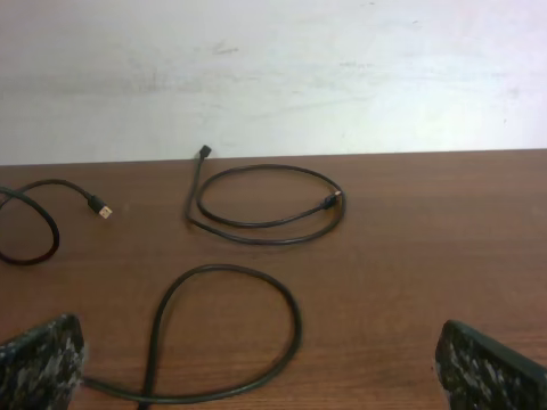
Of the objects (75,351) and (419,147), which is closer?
(75,351)

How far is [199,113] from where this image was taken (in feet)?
1.93

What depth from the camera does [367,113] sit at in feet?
1.95

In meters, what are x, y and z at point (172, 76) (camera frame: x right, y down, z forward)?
(-0.153, -0.195, 0.559)

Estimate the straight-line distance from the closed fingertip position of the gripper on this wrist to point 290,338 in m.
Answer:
0.22

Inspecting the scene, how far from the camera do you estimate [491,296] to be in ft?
1.11

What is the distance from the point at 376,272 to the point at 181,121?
39.1cm

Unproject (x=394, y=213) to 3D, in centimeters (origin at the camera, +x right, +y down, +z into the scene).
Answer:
(15.2, 1.1, 46.5)

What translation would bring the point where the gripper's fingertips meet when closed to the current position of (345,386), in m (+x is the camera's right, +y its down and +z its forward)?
(0.054, 0.096, 0.169)

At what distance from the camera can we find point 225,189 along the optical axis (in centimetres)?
52.8

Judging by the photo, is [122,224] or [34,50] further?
[34,50]

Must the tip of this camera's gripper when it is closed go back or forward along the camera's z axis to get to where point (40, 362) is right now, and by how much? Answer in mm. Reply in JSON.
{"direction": "back", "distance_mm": 20}

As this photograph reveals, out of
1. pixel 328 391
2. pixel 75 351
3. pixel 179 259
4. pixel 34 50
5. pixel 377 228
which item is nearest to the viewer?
pixel 75 351

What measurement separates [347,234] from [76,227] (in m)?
0.33

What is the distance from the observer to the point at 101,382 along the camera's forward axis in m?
0.27

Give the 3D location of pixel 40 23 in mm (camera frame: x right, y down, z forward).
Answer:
(-332, -259, 517)

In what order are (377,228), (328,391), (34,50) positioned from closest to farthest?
1. (328,391)
2. (377,228)
3. (34,50)

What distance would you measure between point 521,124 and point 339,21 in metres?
0.35

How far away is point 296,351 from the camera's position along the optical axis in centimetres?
29.0

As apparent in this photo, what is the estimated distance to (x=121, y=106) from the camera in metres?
0.58

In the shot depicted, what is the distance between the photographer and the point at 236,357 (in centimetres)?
28.7

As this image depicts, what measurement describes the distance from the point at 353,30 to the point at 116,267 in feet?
1.47

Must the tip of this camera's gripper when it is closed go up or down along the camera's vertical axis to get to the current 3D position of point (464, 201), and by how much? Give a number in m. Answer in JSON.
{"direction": "up", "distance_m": 0.039}

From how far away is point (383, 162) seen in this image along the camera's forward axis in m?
0.59

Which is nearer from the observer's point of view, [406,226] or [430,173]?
[406,226]

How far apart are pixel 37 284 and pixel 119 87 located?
32.9cm

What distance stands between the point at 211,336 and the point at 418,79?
1.601ft
